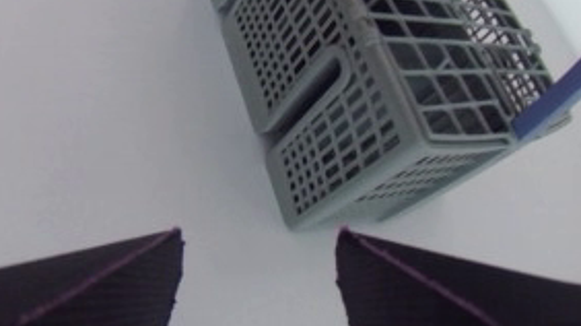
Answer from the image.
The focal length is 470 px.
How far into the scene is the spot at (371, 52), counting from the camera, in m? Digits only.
0.185

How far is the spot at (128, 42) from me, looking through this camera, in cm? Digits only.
27.3

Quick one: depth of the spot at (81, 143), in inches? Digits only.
9.2

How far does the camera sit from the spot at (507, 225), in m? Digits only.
0.363

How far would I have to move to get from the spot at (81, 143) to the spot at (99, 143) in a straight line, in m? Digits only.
0.010

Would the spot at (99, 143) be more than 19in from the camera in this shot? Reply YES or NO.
NO

